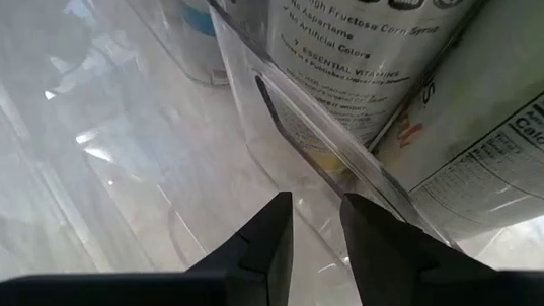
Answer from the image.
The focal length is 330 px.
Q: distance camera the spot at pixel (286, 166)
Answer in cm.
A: Approximately 18.0cm
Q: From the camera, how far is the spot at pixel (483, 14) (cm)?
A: Approximately 8.6cm
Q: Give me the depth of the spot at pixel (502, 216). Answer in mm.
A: Approximately 116mm
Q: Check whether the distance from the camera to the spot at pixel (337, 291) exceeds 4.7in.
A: Yes
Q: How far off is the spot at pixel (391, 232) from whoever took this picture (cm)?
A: Approximately 7.3cm
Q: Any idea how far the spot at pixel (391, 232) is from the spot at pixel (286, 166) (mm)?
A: Approximately 109mm
